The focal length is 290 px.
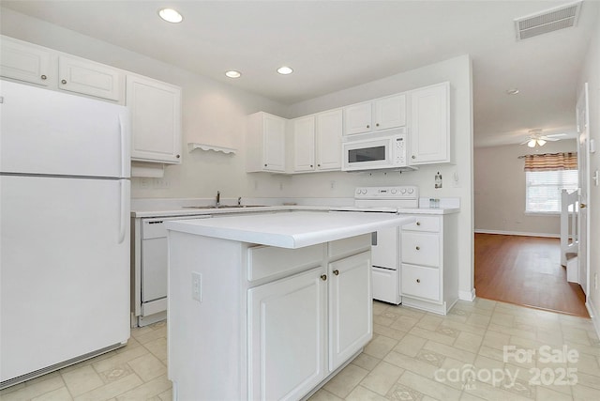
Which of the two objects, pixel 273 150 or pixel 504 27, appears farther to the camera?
pixel 273 150

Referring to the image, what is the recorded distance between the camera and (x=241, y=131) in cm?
398

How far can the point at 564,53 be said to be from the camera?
2990 millimetres

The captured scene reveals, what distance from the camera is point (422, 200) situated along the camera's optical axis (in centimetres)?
330

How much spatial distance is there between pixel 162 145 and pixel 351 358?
2454 mm

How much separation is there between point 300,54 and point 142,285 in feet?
8.60

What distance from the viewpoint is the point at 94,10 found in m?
2.27

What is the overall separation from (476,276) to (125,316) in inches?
160

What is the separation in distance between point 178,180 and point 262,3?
197cm

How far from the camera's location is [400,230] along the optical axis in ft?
9.46

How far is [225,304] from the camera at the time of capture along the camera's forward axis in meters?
1.19

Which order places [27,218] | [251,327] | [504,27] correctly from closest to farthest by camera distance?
[251,327] → [27,218] → [504,27]

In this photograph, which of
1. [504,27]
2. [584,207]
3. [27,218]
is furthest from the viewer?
[584,207]

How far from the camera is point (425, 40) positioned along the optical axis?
2723 mm

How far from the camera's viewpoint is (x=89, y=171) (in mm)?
1881

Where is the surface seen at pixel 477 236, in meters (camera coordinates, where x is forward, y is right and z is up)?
(7.86, 4.76, -0.95)

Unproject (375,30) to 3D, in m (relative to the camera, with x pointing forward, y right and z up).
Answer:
(2.54, 0.65, 1.47)

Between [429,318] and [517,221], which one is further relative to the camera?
[517,221]

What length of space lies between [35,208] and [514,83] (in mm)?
5025

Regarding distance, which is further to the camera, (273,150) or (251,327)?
(273,150)

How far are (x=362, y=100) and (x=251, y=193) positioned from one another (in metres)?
1.94

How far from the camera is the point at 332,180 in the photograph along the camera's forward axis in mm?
4176

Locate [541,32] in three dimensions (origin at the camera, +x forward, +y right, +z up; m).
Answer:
(2.59, 2.13, 1.48)
